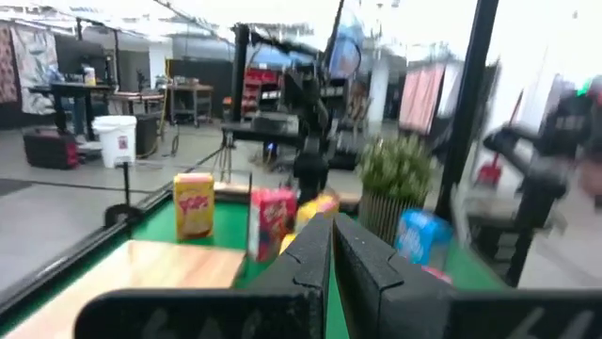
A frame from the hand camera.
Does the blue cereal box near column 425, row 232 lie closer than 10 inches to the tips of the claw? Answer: nope
